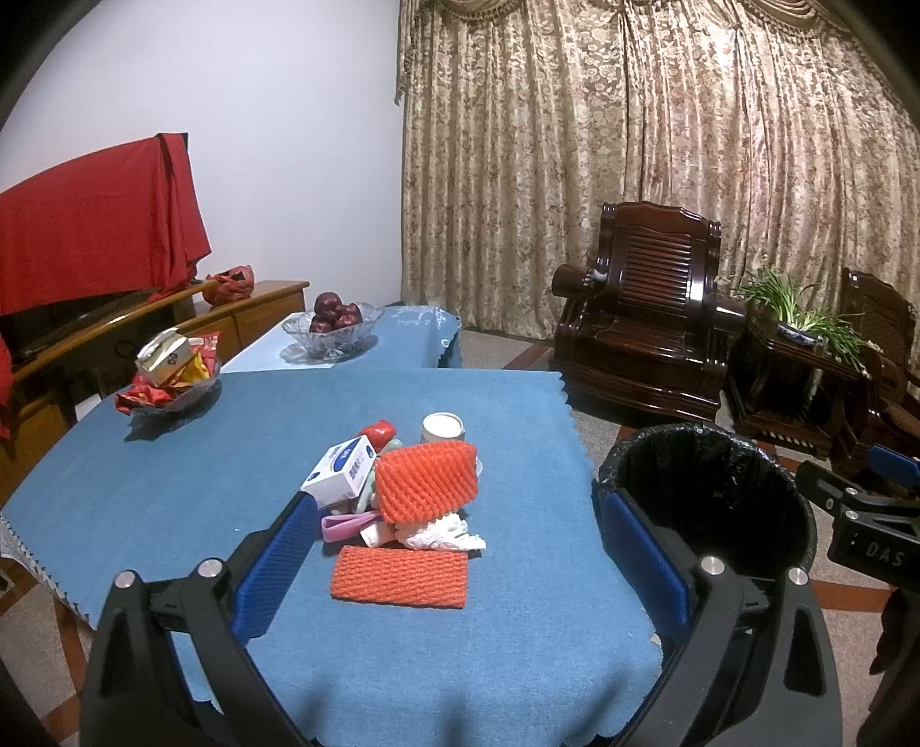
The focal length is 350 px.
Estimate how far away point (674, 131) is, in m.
1.32
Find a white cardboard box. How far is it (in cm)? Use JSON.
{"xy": [340, 470], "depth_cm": 32.7}
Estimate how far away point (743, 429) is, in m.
1.26
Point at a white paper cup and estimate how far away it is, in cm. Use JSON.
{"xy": [441, 428], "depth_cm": 43.8}
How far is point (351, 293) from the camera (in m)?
2.35
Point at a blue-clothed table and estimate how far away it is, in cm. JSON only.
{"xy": [173, 489], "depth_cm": 40.0}
